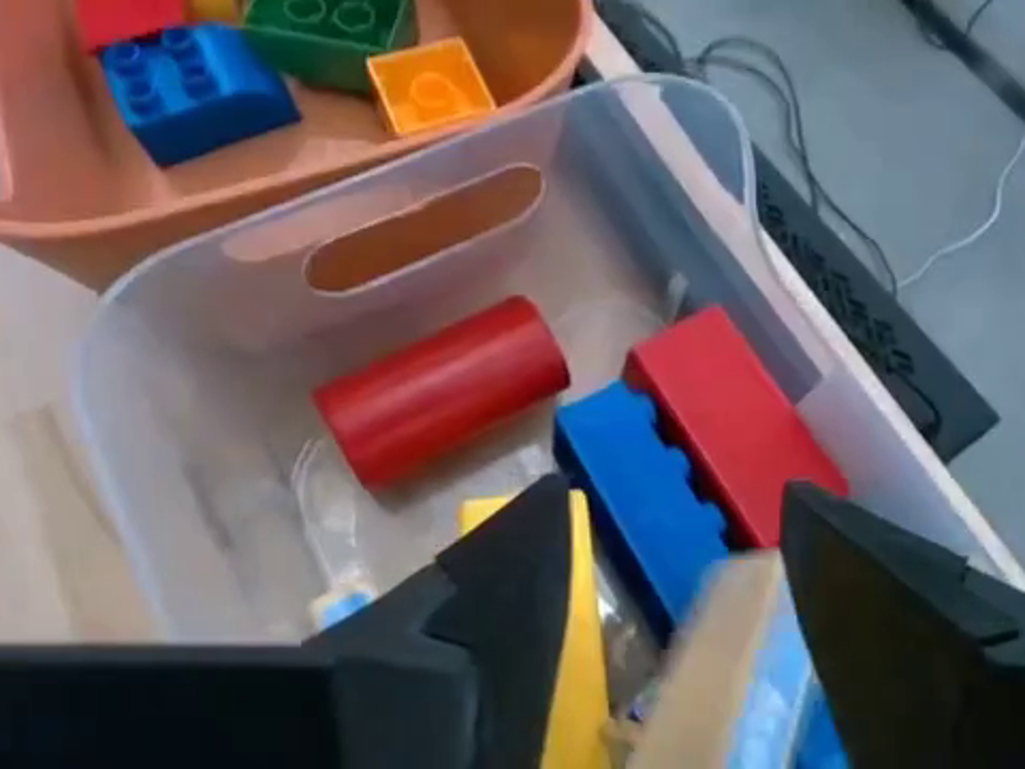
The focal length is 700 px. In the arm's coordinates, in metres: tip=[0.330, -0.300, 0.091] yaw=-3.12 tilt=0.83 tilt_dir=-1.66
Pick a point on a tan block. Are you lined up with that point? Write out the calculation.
Tan block: pixel (705, 639)
Spot straight below the gripper: (635, 573)
Gap right in the image ≈ 0.012 m
Gap up in the image ≈ -0.015 m
Image right, in the arm's axes = (cos(yaw), sin(yaw)) = (cos(-3.12), sin(-3.12)) = (-1.000, -0.022)
Image up, in the arm's axes = (-sin(yaw), cos(yaw)) = (0.022, -1.000)
Move = gap right × image right + gap up × image up = 0.012 × (-1.000, -0.022) + (-0.015) × (0.022, -1.000) = (-0.012, 0.015) m
Target = tip + move = (0.330, -0.300) + (-0.012, 0.015) = (0.318, -0.285) m
Length of the move = √((-0.012)² + 0.015²) = 0.019 m
Lined up (within 0.02 m)? 0.019 < 0.02, so yes
